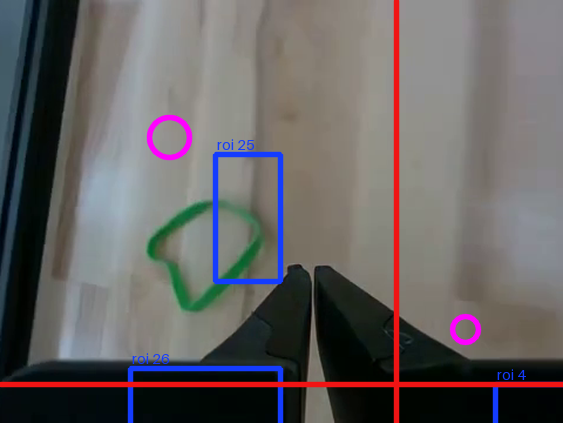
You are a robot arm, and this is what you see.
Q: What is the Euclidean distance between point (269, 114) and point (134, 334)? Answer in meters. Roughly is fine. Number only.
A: 0.14
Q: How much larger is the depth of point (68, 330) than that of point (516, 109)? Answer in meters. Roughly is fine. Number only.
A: 0.06
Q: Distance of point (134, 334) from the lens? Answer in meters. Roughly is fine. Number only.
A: 0.20
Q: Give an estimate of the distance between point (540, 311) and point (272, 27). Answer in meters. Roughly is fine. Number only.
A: 0.18
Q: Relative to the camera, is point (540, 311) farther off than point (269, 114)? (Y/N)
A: N
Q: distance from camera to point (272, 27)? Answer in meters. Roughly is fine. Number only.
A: 0.20
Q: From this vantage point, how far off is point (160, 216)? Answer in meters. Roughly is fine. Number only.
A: 0.20
